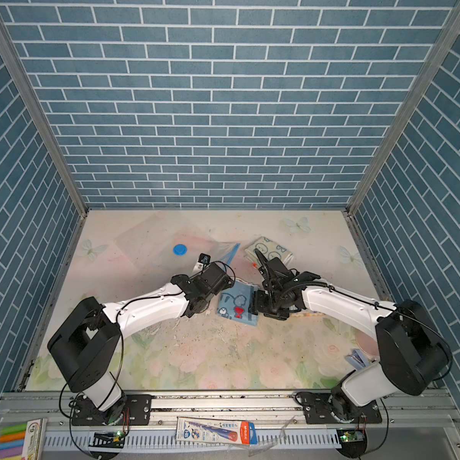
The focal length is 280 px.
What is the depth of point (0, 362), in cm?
77.1
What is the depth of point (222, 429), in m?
0.713
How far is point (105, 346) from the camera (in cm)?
43.4
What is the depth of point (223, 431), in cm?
71.0
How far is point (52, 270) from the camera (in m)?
1.039
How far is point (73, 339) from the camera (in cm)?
47.4
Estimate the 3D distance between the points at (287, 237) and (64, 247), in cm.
90.0
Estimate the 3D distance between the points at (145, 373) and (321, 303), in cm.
53.9
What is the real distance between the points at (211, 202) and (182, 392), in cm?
74.8
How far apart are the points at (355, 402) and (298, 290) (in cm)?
28.1
